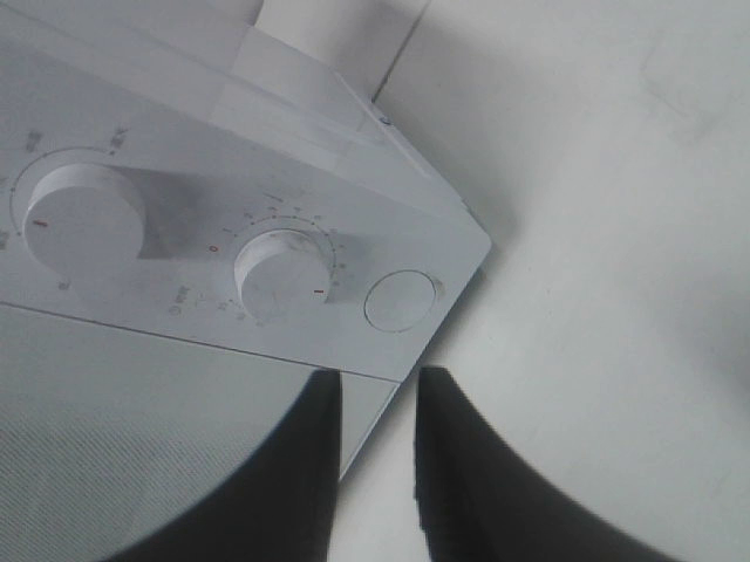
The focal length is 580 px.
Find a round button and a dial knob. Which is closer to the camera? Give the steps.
Round button: pixel (402, 297), depth: about 27.3 cm
Dial knob: pixel (283, 274), depth: about 22.8 cm
Compare the depths: 22.8 < 27.3
Closer: dial knob
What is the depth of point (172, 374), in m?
0.259
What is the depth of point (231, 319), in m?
0.252
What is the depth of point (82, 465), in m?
0.269
